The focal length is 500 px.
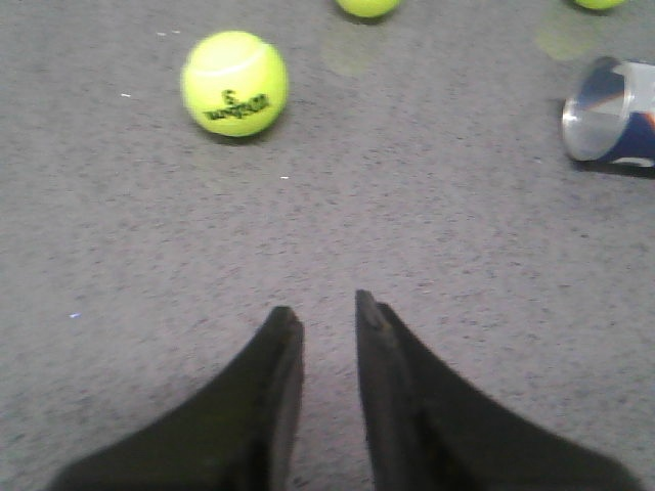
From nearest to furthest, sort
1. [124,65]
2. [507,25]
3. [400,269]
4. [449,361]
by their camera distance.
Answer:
[449,361]
[400,269]
[124,65]
[507,25]

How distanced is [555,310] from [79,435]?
270 millimetres

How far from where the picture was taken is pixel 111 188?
31.6 cm

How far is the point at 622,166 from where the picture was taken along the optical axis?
0.387 m

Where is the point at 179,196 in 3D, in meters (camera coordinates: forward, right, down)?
(0.319, -0.094, -0.016)

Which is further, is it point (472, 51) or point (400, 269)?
point (472, 51)

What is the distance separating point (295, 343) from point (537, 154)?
1.081 ft

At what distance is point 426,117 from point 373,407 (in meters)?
0.316

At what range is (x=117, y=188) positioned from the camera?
316mm

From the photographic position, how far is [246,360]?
91 mm

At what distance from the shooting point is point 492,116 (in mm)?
399

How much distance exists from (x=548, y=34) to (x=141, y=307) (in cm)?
42.6

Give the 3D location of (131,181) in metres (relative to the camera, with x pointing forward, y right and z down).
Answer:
(0.321, -0.125, -0.026)

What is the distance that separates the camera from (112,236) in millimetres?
298

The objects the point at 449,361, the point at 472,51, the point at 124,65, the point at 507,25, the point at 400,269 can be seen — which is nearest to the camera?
the point at 449,361

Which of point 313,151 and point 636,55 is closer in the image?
point 313,151

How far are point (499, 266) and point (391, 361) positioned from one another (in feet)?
0.825

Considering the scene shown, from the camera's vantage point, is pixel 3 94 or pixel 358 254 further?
pixel 3 94

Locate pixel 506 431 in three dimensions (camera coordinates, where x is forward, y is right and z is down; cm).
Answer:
(6.7, 2.4, 2.8)

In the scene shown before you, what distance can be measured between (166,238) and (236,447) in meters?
0.254

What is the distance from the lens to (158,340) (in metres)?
0.268

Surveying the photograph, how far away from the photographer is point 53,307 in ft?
0.886

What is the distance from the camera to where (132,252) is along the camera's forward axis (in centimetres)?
29.4
